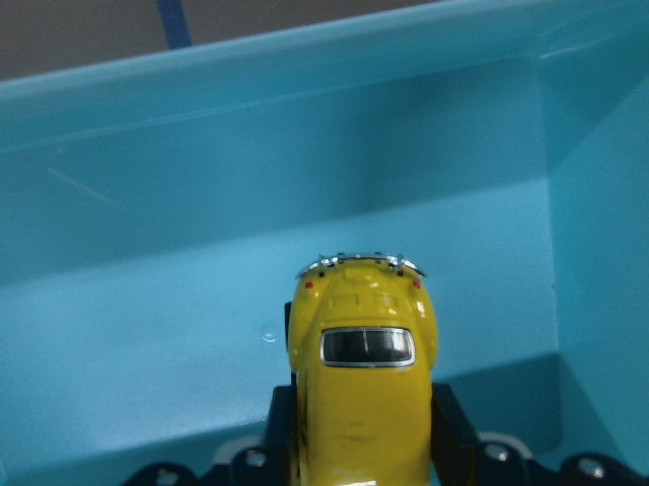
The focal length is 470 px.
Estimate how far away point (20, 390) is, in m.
0.226
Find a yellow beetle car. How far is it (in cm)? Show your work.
Position in the image: (361, 333)
Endpoints: (292, 370), (430, 370)
Size in pixels = 430 - 292 = 138 px
Physical size ≈ 4.3 cm
Distance from the camera = focal length * physical size / size in pixels = 470 * 4.3 / 138 = 14.6 cm
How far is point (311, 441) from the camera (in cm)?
13.3
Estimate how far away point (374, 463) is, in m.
0.131
